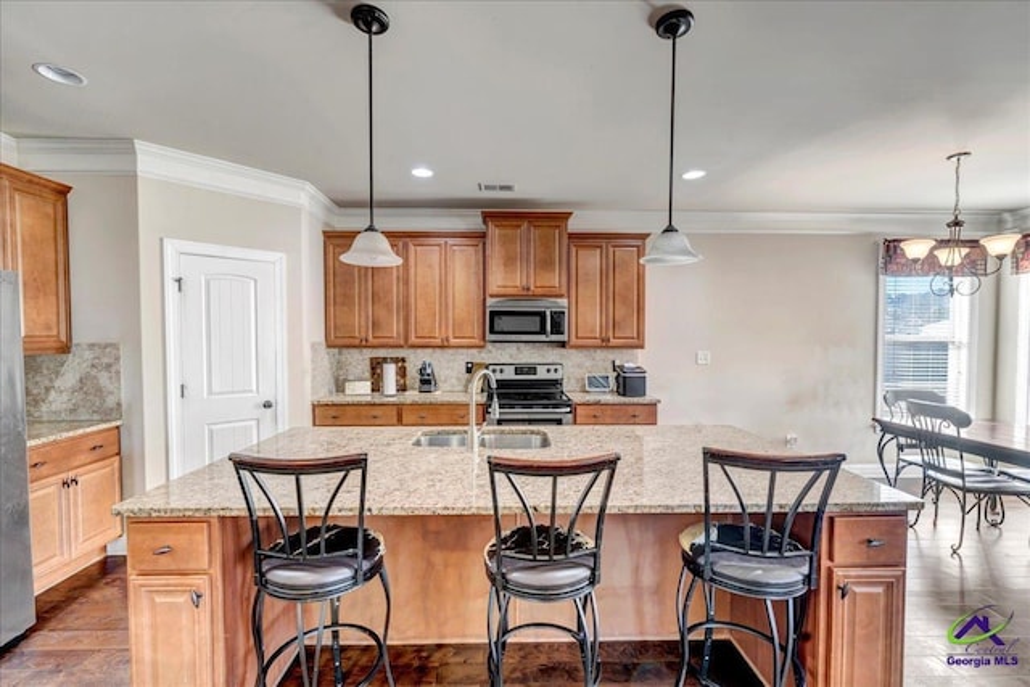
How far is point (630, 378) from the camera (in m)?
4.14
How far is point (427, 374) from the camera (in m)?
4.28
